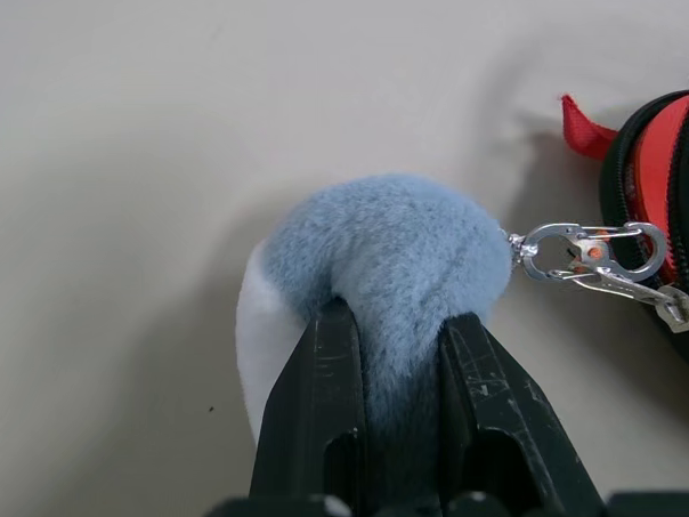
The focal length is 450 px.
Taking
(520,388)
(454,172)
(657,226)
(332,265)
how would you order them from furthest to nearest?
(454,172) > (657,226) > (332,265) > (520,388)

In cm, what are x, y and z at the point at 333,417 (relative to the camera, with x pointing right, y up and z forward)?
(-0.1, -2.1, 6.0)

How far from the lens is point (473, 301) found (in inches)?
3.34

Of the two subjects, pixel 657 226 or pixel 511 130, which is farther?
pixel 511 130

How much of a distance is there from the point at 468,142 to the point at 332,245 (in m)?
0.104

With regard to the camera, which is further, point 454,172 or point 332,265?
point 454,172

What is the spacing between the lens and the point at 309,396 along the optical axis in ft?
0.207

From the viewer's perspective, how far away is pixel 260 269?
0.101m

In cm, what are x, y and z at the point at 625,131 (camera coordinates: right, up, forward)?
(9.5, 4.3, 15.3)

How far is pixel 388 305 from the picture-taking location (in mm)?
77

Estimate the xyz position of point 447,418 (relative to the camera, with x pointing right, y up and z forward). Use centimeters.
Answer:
(1.6, -2.4, 6.8)

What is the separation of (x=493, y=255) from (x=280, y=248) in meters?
0.045

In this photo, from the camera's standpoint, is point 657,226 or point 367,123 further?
point 367,123

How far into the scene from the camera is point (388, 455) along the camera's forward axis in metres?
0.072

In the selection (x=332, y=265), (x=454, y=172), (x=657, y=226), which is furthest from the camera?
(x=454, y=172)

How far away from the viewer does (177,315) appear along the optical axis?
133mm

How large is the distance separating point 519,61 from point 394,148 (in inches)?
2.98

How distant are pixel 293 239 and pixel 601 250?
0.261ft

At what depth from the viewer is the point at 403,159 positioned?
0.166 metres

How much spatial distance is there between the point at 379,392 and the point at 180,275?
0.288 feet

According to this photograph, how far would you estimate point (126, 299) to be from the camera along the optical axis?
13.4 cm

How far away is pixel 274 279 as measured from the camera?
9.7 centimetres

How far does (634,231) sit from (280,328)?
9.6cm
